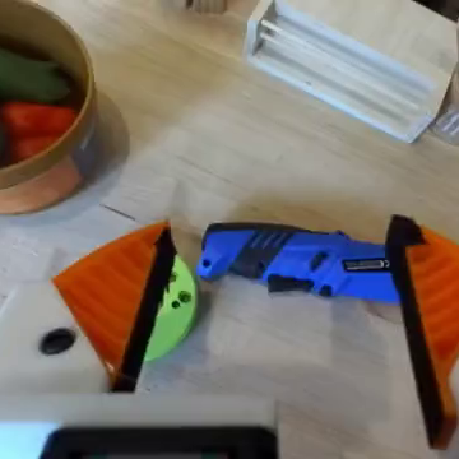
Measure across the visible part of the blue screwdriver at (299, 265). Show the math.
True size ≈ 4.9 cm
Edge pixels: (297, 290), (304, 230)
Apparent size = √((304 − 297)² + (290 − 230)²) = 60 px
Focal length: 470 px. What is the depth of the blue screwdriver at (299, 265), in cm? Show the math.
Depth = focal length × true size / apparent size = 470 × 4.9 / 60 = 38.4 cm
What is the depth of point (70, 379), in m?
0.107
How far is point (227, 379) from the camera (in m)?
0.353
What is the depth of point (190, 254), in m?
0.383
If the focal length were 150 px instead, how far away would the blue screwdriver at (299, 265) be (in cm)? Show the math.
Depth = focal length × true size / apparent size = 150 × 4.9 / 60 = 12.2 cm
